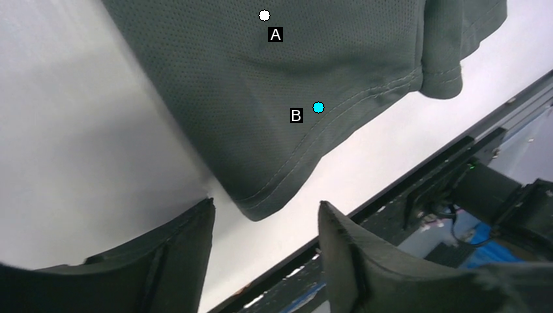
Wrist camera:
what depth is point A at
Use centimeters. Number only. 10.5
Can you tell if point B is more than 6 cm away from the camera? yes
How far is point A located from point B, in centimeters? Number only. 5.9
